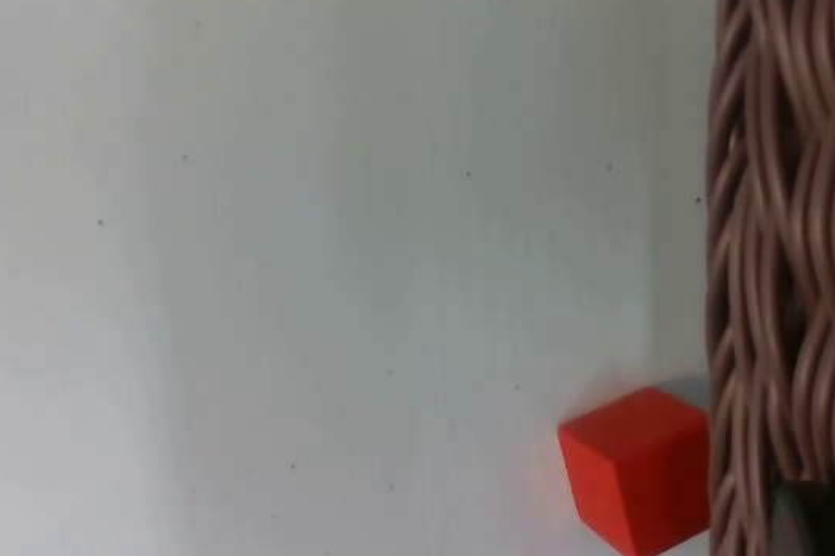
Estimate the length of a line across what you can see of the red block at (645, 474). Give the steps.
True size ~ 3.9 cm
Edges: (614, 401), (676, 544)
Apparent size = sqrt((676 - 614)**2 + (544 - 401)**2) = 156 px
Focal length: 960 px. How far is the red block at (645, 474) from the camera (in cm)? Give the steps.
Depth = focal length * true size / apparent size = 960 * 3.9 / 156 = 24.0 cm
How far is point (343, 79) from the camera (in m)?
0.21
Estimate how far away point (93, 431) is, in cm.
20.5
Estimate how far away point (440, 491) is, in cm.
24.0
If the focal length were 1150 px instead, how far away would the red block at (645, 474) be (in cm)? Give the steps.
Depth = focal length * true size / apparent size = 1150 * 3.9 / 156 = 28.8 cm
